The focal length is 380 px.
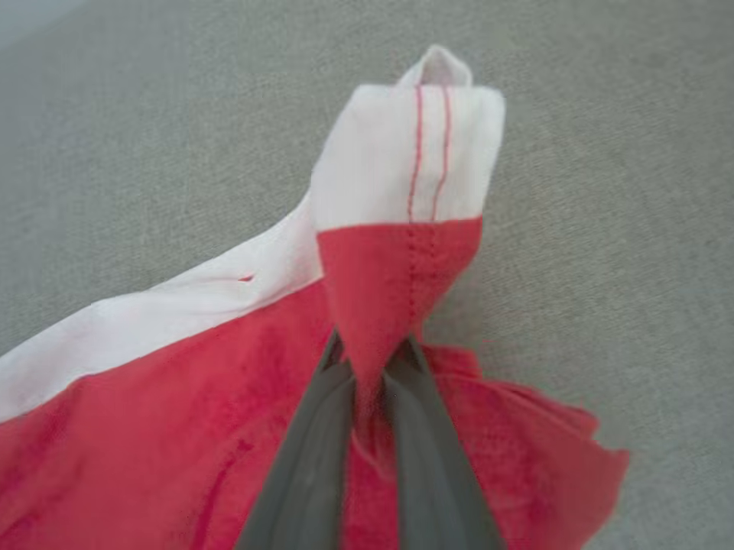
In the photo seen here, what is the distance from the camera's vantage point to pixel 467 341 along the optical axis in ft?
0.478

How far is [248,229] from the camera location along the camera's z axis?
0.170 meters

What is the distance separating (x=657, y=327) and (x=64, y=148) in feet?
0.983

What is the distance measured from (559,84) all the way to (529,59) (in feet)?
0.061

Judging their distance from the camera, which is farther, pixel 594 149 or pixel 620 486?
pixel 594 149

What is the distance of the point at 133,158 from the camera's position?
19.3 centimetres

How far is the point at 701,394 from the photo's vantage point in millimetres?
130

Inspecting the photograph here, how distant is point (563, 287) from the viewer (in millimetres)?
143

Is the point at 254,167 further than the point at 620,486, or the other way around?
the point at 254,167

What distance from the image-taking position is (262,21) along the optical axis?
0.657 ft

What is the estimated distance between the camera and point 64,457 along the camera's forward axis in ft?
0.506

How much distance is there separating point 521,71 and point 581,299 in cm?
10.4

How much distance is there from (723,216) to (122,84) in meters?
0.300

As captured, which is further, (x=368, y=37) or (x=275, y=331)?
(x=368, y=37)

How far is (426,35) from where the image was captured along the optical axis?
17.6cm

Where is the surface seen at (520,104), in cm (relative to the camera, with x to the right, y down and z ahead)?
(6.7, -7.5, 16.0)

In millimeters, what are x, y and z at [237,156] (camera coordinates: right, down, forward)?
(-62, -56, 180)

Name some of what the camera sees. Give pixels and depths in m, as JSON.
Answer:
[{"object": "red shorts", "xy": [125, 428], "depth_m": 0.151}, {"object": "cushion", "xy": [660, 230], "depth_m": 0.139}]
